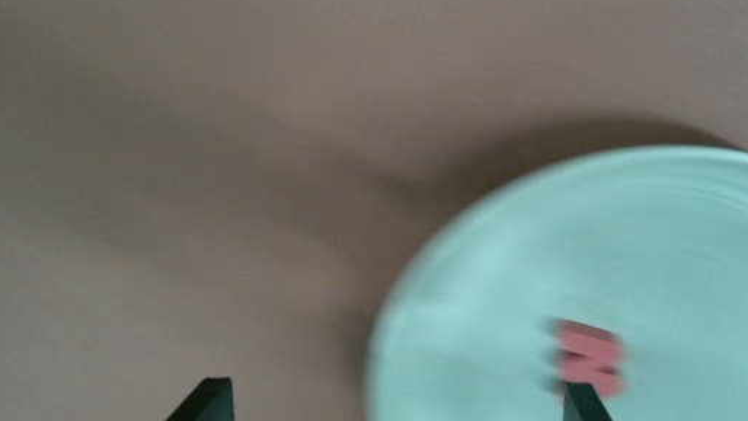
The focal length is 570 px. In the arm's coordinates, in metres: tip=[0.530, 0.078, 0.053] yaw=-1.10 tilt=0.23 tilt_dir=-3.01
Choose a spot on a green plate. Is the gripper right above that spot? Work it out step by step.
Green plate: at (451, 319)
Going straight down, the gripper lands at: (418, 316)
Gap right in the image ≈ 0.012 m
Gap up in the image ≈ -0.005 m
Image right, in the arm's axes = (cos(yaw), sin(yaw)) = (cos(-1.10), sin(-1.10)) = (0.454, -0.891)
Image up, in the arm's axes = (-sin(yaw), cos(yaw)) = (0.891, 0.454)
Move = gap right × image right + gap up × image up = 0.012 × (0.454, -0.891) + (-0.005) × (0.891, 0.454) = (0.001, -0.013) m
Target = tip + move = (0.530, 0.078) + (0.001, -0.013) = (0.531, 0.065) m
Length of the move = √(0.001² + (-0.013)²) = 0.013 m
Lined up (within 0.02 m)? 0.013 < 0.02, so yes
